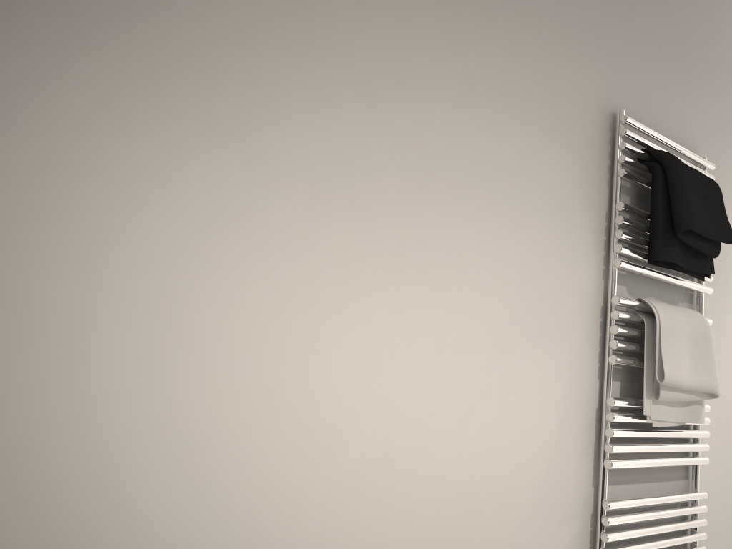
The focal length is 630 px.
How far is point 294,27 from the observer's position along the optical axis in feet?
3.38

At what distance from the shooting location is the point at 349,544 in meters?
1.04

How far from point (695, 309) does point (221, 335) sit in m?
1.44

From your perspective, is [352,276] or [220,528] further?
[352,276]

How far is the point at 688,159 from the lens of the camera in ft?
5.99

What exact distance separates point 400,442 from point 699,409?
0.94 meters

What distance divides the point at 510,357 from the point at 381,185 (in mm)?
469

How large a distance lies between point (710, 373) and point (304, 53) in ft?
4.23

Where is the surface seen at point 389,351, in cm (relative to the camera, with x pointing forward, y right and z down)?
(111, 4, 17)

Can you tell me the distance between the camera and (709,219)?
1598mm

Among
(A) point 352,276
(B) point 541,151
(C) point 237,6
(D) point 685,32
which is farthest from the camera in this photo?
(D) point 685,32

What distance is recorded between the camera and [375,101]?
1124 millimetres

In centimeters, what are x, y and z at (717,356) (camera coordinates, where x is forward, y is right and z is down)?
(187, 103, 30)

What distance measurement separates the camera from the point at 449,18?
1.25 metres

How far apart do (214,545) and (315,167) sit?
1.93 ft

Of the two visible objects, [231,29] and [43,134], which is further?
[231,29]

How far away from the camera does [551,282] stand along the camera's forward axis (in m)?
1.40

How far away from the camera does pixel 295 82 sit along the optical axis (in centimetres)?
102

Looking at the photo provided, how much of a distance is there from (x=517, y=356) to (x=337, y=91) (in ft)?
2.15

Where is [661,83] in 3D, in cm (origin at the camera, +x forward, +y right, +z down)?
(176, 82, -47)

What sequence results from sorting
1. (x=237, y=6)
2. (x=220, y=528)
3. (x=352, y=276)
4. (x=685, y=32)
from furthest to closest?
(x=685, y=32), (x=352, y=276), (x=237, y=6), (x=220, y=528)

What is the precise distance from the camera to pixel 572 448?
1416 millimetres

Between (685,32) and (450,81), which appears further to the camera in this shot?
(685,32)
